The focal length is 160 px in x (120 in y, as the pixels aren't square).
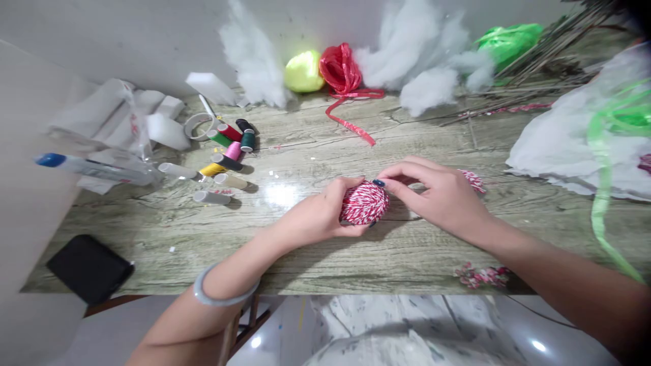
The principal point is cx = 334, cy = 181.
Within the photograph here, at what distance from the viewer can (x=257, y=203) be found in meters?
0.284

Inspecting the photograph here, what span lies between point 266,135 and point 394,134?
0.863 feet

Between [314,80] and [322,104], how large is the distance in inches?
2.26

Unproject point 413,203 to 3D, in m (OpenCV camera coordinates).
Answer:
(0.081, 0.030, 0.163)

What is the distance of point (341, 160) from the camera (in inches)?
11.64

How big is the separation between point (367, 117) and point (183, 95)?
49.4cm

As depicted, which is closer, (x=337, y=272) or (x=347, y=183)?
(x=347, y=183)

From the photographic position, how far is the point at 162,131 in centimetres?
32.7

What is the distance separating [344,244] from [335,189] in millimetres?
126

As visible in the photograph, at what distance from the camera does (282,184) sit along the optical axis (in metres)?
0.293

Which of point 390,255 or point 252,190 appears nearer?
point 390,255

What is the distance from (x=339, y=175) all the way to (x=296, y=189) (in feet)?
0.276

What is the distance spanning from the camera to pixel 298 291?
224mm

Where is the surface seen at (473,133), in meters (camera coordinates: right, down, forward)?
(0.244, -0.112, 0.278)

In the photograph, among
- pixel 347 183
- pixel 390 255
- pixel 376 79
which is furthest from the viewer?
pixel 376 79

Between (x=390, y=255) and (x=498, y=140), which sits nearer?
(x=390, y=255)

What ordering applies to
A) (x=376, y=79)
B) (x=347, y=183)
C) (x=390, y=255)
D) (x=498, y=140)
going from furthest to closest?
(x=376, y=79), (x=498, y=140), (x=390, y=255), (x=347, y=183)

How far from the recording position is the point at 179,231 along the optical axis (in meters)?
0.286

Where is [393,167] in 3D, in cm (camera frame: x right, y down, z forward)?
(6.4, -2.0, 17.2)

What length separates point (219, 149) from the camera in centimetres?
34.7

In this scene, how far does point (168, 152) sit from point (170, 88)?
24.4cm

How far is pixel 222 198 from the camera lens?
29.8cm

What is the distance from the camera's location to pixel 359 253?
0.231 m
